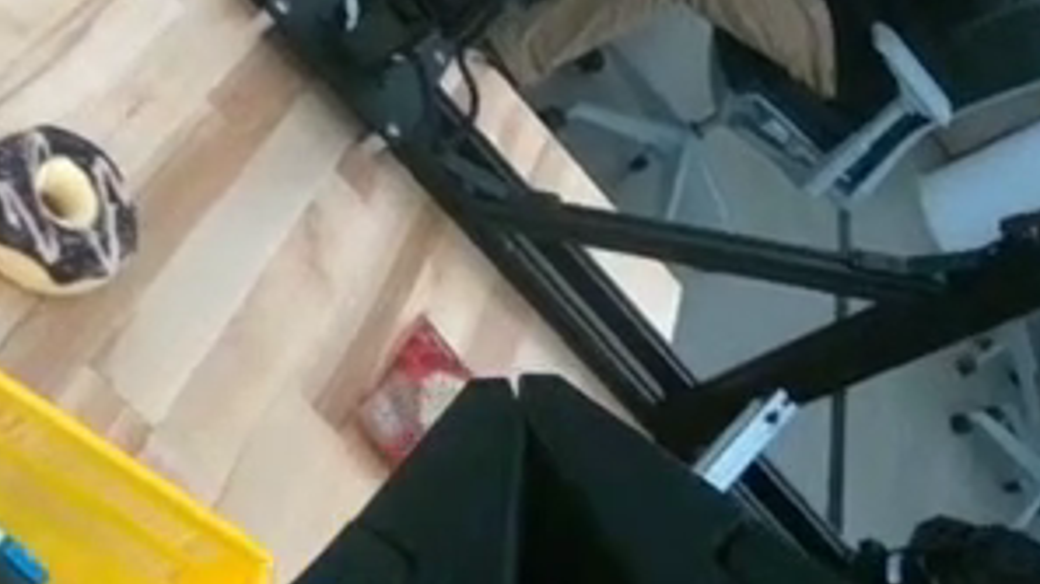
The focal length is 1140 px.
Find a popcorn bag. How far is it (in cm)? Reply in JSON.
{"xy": [425, 375], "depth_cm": 66.5}
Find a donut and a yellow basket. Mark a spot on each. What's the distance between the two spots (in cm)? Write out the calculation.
Donut: at (50, 225), depth ~ 50.7 cm
Yellow basket: at (159, 575), depth ~ 48.2 cm
Difference across the image ~ 15.9 cm
Depth difference = 50.7 - 48.2 = 2.5 cm
Total distance = sqrt(difference across the image**2 + depth difference**2) = sqrt(15.9**2 + 2.5**2) = 16.1 cm
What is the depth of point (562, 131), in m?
2.848
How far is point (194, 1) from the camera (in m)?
0.698
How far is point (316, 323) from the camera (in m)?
0.645
